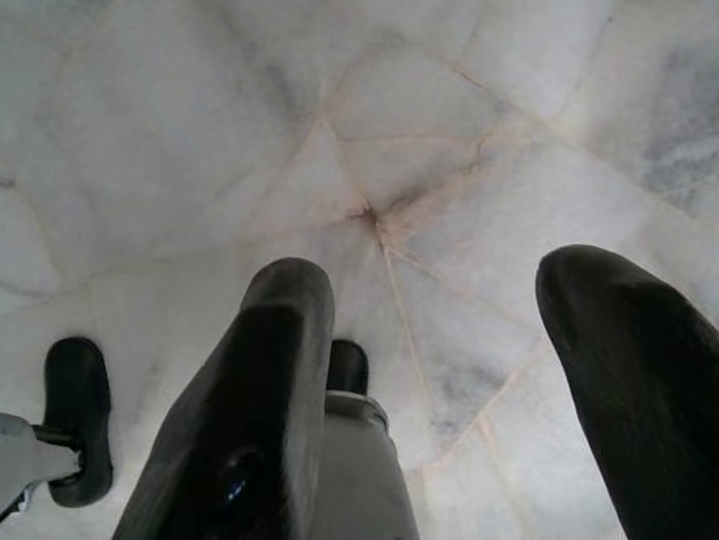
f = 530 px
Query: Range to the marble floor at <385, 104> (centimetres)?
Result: About 65.1 centimetres
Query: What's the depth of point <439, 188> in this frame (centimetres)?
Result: About 64.6 centimetres
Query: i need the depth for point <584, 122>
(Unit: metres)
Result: About 0.650 metres
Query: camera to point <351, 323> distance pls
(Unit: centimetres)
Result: About 64.2 centimetres
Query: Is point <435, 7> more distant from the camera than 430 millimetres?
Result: Yep
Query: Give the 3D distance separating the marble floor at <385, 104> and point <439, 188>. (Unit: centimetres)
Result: About 12.4 centimetres
